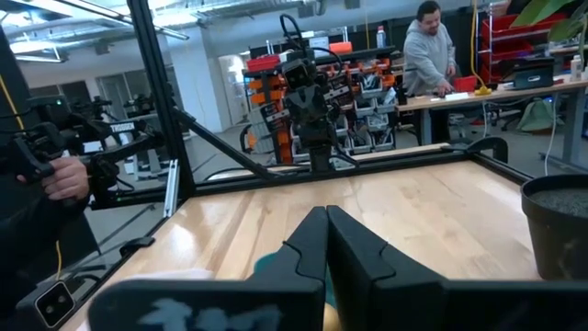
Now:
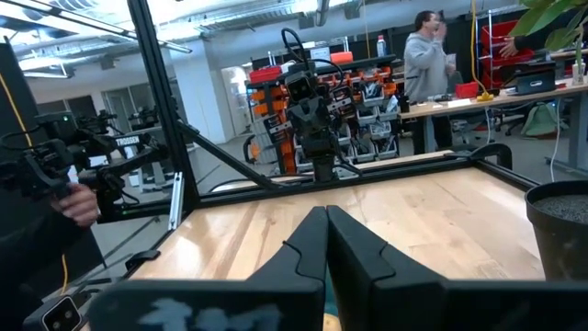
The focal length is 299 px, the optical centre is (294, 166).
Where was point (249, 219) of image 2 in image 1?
[245, 207]
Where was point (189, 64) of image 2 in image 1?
[186, 52]
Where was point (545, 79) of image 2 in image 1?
[543, 74]
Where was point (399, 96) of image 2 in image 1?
[397, 88]
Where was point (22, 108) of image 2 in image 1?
[14, 92]
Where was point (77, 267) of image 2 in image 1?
[72, 254]
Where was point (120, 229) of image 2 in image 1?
[115, 216]
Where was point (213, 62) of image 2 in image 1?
[210, 50]
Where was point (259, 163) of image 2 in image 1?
[255, 152]
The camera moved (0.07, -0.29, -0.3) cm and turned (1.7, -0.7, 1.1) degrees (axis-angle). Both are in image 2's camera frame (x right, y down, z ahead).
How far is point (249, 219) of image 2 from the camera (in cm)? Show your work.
Match in image 1: (245, 207)
Lens distortion: small
Without the rotation = (245, 207) rotated by (-1.7, 0.7, -1.1) degrees = (249, 217)
Disparity in y = 217 − 219 = -2 px, too small to triangulate
Depth ≈ 65.7 cm
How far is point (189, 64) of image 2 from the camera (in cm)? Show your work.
Match in image 1: (186, 52)
Lens distortion: small
Without the rotation = (186, 52) rotated by (-1.7, 0.7, -1.1) degrees = (189, 65)
Disparity in y = 65 − 64 = 1 px, too small to triangulate
Depth ≈ 475.8 cm
